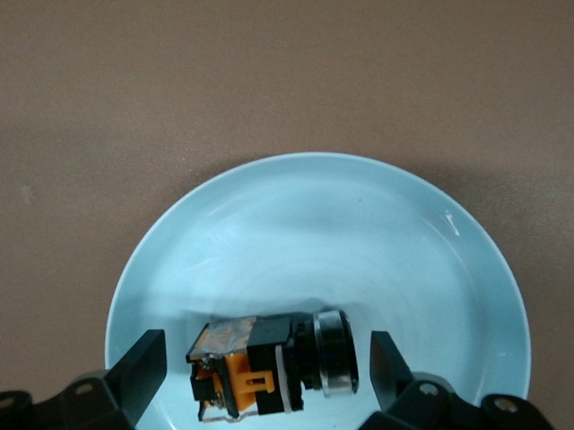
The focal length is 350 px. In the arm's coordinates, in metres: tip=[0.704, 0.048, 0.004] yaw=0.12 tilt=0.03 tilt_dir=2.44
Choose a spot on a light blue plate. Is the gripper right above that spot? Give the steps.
Light blue plate: at (298, 232)
Where the gripper would land: (268, 350)
Offset right in the picture ≈ 0.016 m
Offset up in the picture ≈ 0.056 m
Picture right, in the arm's axes = (cos(yaw), sin(yaw)) = (cos(0.12), sin(0.12)) = (0.993, 0.120)
Picture up, in the arm's axes = (-sin(yaw), cos(yaw)) = (-0.120, 0.993)
Move = offset right × picture right + offset up × picture up = 0.016 × (0.993, 0.120) + 0.056 × (-0.120, 0.993) = (0.009, 0.058) m
Target = tip + move = (0.704, 0.048) + (0.009, 0.058) = (0.713, 0.106) m
Distance to move = √(0.009² + 0.058²) = 0.059 m
Lined up (within 0.02 m)? 0.059 ≥ 0.02, so no
